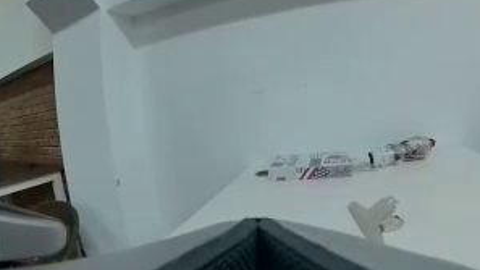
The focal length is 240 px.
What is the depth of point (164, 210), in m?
1.08
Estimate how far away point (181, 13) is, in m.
1.01
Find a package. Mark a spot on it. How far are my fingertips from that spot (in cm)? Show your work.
Where the fingertips would meet: pixel (241, 216), depth ≈ 10.7 cm
Package: pixel (290, 165), depth ≈ 76.5 cm
Forward = object depth − fingertip depth = 76.5 − 10.7 = 65.8 cm
Right of the fingertips ≈ 11.5 cm
Down from the fingertips ≈ 15.1 cm
Total distance = √(forward² + right² + down²) = √(65.8² + 11.5² + 15.1²) = 68.5 cm
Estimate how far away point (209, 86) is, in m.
0.98
